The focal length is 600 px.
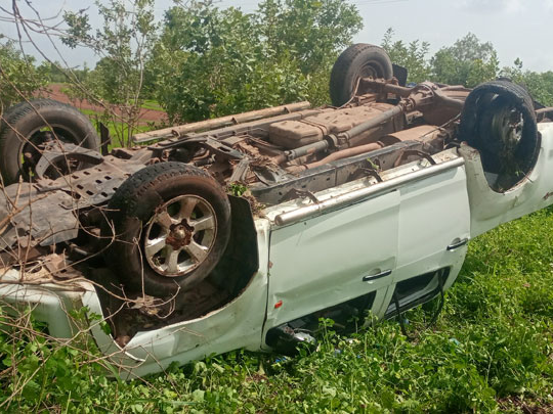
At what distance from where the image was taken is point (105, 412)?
10.7 ft

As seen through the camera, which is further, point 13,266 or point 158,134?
point 158,134

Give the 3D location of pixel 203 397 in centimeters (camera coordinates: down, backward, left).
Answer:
(106, -336, 40)

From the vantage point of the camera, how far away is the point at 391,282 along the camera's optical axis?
14.8 ft

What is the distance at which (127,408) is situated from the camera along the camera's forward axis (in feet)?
10.7

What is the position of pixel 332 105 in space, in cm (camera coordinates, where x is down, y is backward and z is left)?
(-117, -694, -65)

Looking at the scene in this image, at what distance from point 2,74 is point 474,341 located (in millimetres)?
3471

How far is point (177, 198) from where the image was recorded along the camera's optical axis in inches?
138

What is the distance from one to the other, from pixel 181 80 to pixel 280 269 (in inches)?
243

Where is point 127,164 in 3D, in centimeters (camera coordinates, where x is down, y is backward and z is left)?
(-33, -461, 113)

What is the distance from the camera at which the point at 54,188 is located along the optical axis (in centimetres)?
418

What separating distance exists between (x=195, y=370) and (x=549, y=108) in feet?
15.0

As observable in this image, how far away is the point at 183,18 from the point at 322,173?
5.79 meters

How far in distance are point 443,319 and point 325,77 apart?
668 centimetres

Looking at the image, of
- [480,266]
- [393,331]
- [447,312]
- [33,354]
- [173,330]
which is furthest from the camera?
[480,266]

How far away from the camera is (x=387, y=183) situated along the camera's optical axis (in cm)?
434

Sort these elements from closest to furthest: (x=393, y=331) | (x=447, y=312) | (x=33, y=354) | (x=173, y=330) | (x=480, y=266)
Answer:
(x=33, y=354), (x=173, y=330), (x=393, y=331), (x=447, y=312), (x=480, y=266)

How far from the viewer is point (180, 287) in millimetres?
3677

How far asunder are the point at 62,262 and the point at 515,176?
13.3ft

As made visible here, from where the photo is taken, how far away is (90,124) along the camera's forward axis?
5088 millimetres

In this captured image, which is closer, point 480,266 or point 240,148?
point 240,148

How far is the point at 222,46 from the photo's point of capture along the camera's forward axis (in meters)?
8.89

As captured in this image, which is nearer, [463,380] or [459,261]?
[463,380]
